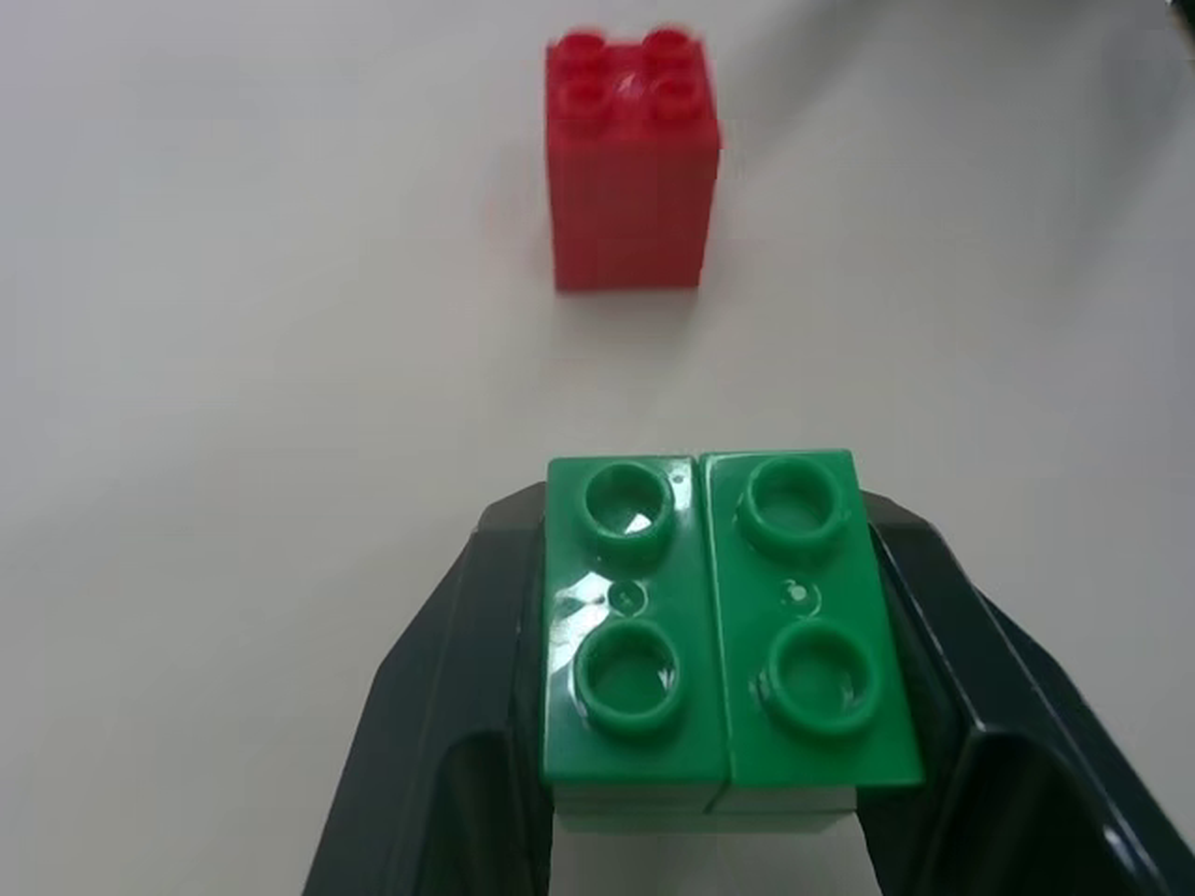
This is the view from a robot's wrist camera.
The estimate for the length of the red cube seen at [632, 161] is 4.8 cm.
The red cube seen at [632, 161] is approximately 3.1 cm in width.
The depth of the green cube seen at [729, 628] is 6.8 cm.
